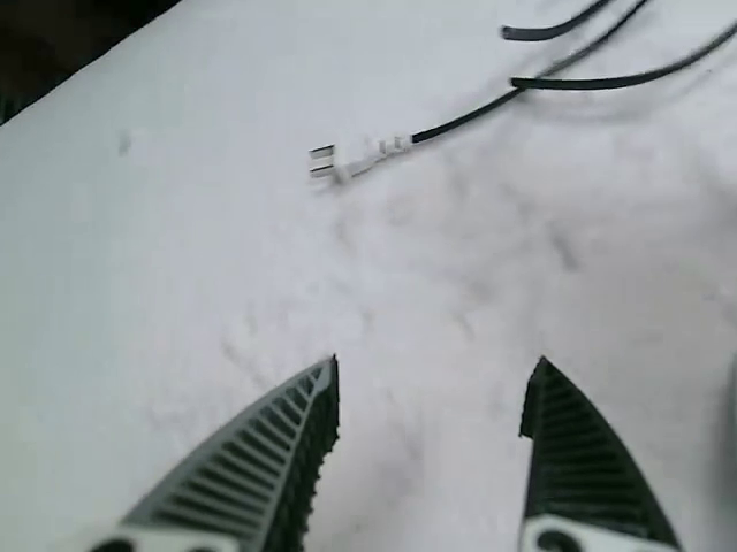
Estimate the camera's range to point (x=563, y=334). A rough figure will do.
Answer:
19 cm
Can you tell if point (x=631, y=258) is more than 9 cm away from the camera? Answer yes or no.
Answer:
Yes
Guess how far point (x=202, y=125) is from the lens. A rough figure will do.
Answer:
33 cm
Determine whether point (x=495, y=170) is located at a distance greater than 10 cm from the camera. Answer yes or no.
Answer:
Yes
the depth at point (x=390, y=267)? A rough figure will do.
Answer:
23 cm
how far is it point (x=202, y=125) to point (x=393, y=265)
A rough figure will do.
Answer:
17 cm
Estimate the real-world distance between point (x=495, y=170) and point (x=390, y=267). A rough figure will do.
Answer:
6 cm
Let me know the depth of point (x=283, y=257). A rough figure will do.
Answer:
26 cm
